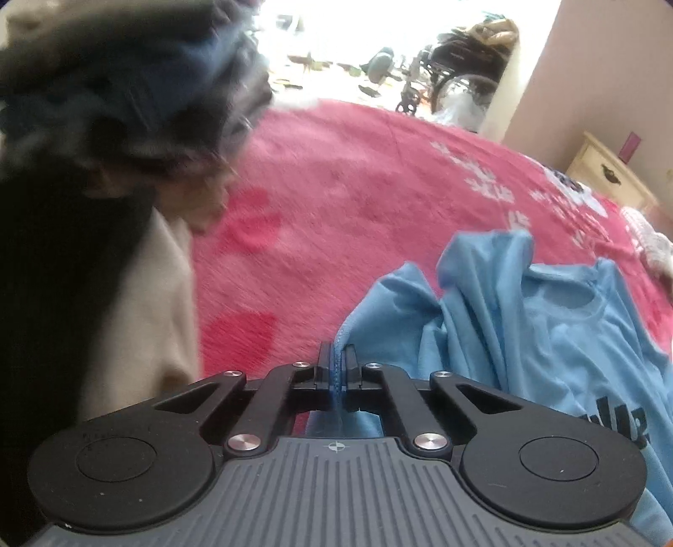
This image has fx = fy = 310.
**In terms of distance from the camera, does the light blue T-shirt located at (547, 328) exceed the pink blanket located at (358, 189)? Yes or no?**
No

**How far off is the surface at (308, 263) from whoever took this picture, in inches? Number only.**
8.3

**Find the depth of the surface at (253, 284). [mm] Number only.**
188

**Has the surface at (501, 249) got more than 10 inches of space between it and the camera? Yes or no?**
No

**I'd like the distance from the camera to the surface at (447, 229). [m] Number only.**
0.280

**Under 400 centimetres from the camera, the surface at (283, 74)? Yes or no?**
Yes

